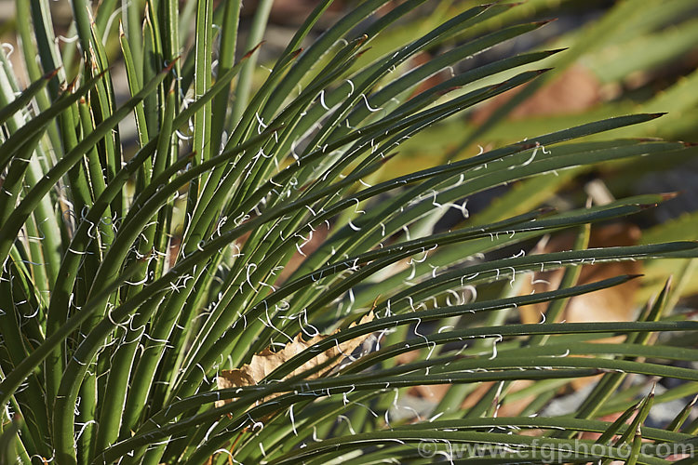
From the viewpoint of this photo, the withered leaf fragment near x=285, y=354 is 22.6 in away.
